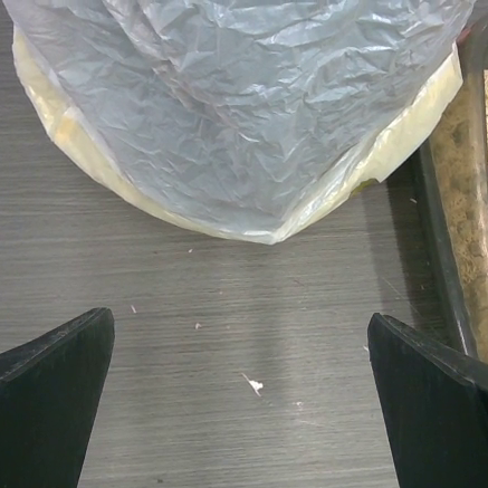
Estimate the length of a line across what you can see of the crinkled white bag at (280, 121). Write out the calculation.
Actual span: about 27.2 cm
Edge pixels: (42, 121), (437, 121)
Span in the image = 437 - 42 = 395 px
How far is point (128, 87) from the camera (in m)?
0.210
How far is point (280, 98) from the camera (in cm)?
16.1
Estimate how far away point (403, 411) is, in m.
0.116
